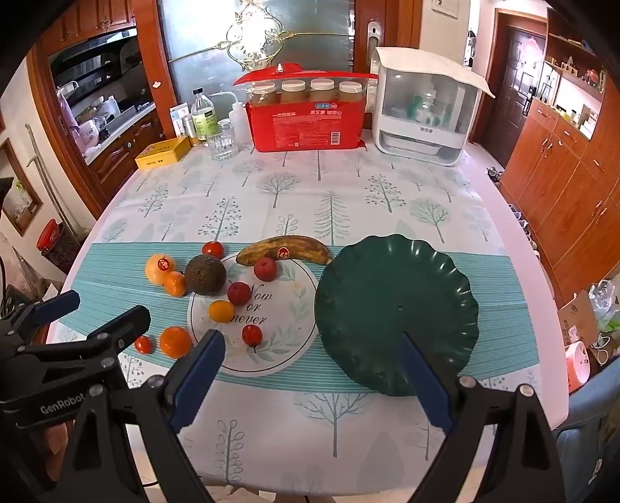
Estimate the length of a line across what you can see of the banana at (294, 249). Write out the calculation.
Physical size ≈ 13.4 cm
Edge pixels: (240, 251), (327, 249)
Apparent size = sqrt((327 - 240)^2 + (251 - 249)^2) = 87 px
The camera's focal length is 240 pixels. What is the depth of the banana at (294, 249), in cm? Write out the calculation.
Depth = focal length * physical size / apparent size = 240 * 13.4 / 87 = 37.0 cm
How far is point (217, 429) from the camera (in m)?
0.231
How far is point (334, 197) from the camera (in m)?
0.462
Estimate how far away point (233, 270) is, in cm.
36.8
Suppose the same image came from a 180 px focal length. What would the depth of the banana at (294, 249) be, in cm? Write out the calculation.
Depth = focal length * physical size / apparent size = 180 * 13.4 / 87 = 27.7 cm
